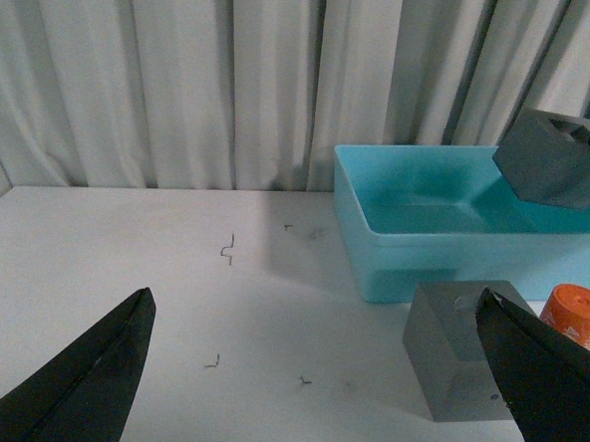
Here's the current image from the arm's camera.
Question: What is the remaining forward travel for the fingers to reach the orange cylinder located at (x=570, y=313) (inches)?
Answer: 6.7

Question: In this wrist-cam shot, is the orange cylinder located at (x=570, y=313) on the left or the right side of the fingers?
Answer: right

